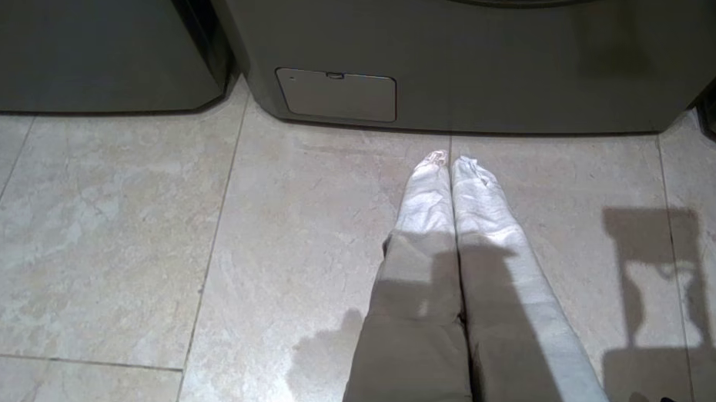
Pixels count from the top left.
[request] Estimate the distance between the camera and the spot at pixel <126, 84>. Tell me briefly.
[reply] Roughly 746 mm.
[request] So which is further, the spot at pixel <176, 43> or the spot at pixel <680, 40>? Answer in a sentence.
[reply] That's the spot at pixel <176, 43>.
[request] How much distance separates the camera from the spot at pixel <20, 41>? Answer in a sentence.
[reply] The spot at pixel <20, 41> sits about 667 mm away.
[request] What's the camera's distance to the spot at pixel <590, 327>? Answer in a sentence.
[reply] I'd say 653 mm.
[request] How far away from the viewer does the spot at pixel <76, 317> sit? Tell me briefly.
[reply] Looks like 724 mm.
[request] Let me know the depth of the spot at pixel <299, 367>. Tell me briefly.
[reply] 671 mm or so.
